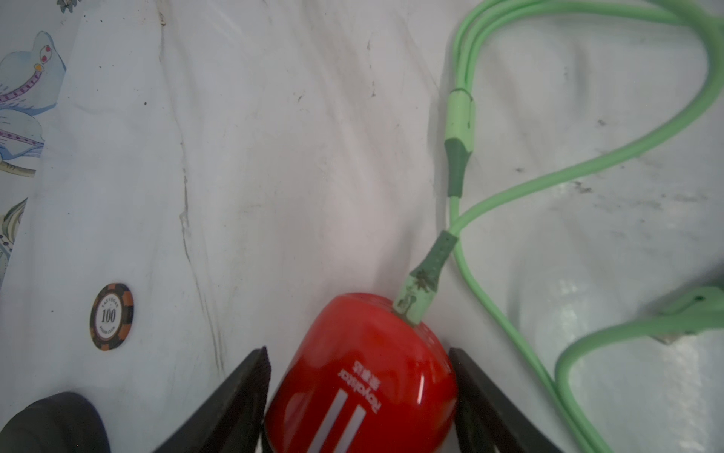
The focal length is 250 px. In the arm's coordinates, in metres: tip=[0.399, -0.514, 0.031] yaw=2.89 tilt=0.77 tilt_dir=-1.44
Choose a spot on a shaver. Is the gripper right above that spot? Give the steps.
Shaver: pixel (364, 384)
Going straight down, the gripper lands at: (359, 364)
Offset right in the picture: about 0.010 m
Offset up in the picture: about 0.001 m
Picture right, in the arm's axes = (cos(yaw), sin(yaw)) = (cos(2.89), sin(2.89)) = (-0.969, 0.249)
Picture up, in the arm's axes = (-sin(yaw), cos(yaw)) = (-0.249, -0.969)
Move = offset right * picture right + offset up * picture up = 0.010 * (-0.969, 0.249) + 0.001 * (-0.249, -0.969) = (-0.010, 0.002) m
Goal = tip + move = (0.399, -0.514) + (-0.010, 0.002) = (0.389, -0.512) m
Distance to move = sqrt((-0.010)^2 + 0.002^2) = 0.010 m
Lined up (within 0.02 m)? 0.010 < 0.02, so yes
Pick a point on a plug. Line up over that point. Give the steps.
Plug: pixel (421, 287)
Going straight down, the gripper lands at: (359, 364)
Offset right in the picture: about 0.026 m
Offset up in the picture: about 0.026 m
Picture right, in the arm's axes = (cos(yaw), sin(yaw)) = (cos(2.89), sin(2.89)) = (-0.969, 0.249)
Picture up, in the arm's axes = (-sin(yaw), cos(yaw)) = (-0.249, -0.969)
Move = offset right * picture right + offset up * picture up = 0.026 * (-0.969, 0.249) + 0.026 * (-0.249, -0.969) = (-0.032, -0.019) m
Goal = tip + move = (0.399, -0.514) + (-0.032, -0.019) = (0.367, -0.533) m
Distance to move = sqrt((-0.032)^2 + (-0.019)^2) = 0.037 m
Already lined up (within 0.02 m)? 0.037 >= 0.02, so no
